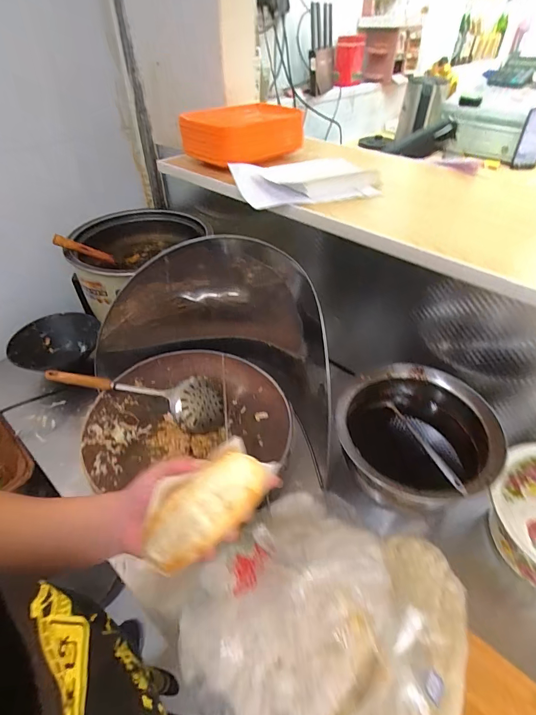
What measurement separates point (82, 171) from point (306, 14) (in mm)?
786

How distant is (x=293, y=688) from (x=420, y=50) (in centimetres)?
174.1

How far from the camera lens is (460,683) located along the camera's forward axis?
428mm

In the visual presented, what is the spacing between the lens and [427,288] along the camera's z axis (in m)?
0.82

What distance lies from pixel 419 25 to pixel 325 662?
173.1cm

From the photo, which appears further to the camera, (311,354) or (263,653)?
(311,354)

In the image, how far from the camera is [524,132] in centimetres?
107.7

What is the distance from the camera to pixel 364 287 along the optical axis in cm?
87.0

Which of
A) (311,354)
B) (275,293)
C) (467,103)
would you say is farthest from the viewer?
(467,103)

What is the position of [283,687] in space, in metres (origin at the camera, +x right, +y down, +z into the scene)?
(0.018, 0.384, 0.437)

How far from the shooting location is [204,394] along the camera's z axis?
708 millimetres

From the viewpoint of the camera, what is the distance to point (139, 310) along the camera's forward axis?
834mm

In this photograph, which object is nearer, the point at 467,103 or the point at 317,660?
the point at 317,660

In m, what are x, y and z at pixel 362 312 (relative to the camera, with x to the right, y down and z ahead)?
(0.226, -0.108, 0.897)

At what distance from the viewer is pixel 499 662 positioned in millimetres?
475

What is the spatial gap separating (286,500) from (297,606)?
0.22m

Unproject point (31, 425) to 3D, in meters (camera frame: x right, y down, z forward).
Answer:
(-0.478, 0.137, 0.759)

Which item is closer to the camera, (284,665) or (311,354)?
(284,665)

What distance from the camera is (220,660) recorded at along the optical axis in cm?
46.4

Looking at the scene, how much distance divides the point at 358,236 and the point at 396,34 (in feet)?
3.70

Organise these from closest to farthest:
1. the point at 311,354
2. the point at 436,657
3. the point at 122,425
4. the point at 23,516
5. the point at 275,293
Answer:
the point at 23,516
the point at 436,657
the point at 122,425
the point at 275,293
the point at 311,354

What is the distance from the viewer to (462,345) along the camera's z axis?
785mm

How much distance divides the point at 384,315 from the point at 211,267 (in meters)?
0.46
